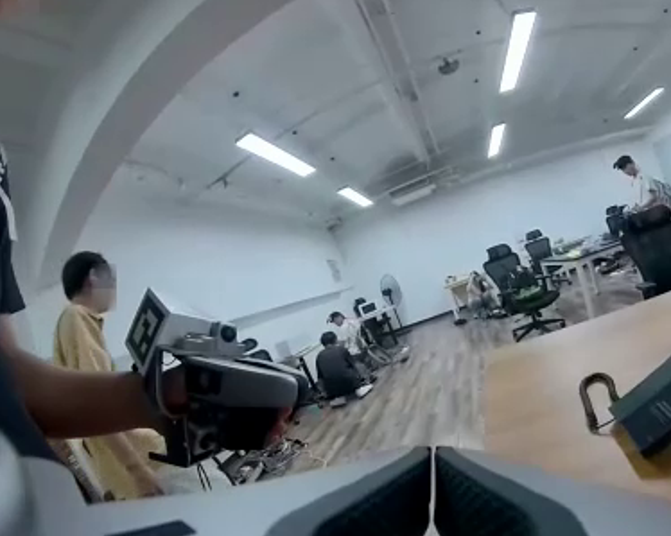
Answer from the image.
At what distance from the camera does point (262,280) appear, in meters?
It's roughly 4.218 meters from the lens.

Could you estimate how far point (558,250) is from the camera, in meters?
About 3.561 meters from the camera.

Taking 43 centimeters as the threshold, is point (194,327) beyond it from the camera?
No

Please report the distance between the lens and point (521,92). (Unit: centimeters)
Estimated at 309.0 centimeters.

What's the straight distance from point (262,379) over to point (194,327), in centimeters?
Roughly 11.4 centimeters.

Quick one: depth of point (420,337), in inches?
The camera is 182.5 inches from point (420,337).

